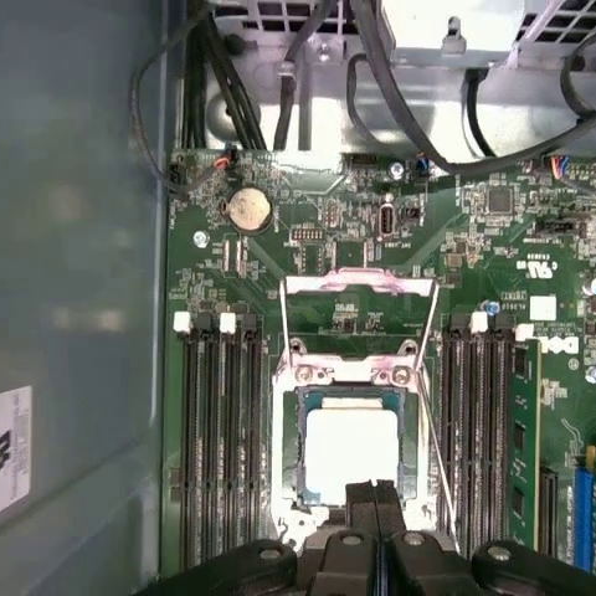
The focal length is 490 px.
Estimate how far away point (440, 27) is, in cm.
16.1
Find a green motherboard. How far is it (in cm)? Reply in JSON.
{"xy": [323, 237], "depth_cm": 24.1}
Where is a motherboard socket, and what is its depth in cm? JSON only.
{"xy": [287, 424], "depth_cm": 23.6}
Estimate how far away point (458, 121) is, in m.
0.26
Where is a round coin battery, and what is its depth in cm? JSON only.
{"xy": [248, 206], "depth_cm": 23.4}
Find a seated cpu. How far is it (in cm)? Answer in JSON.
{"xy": [353, 451], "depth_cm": 23.0}
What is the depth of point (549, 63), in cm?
26.1
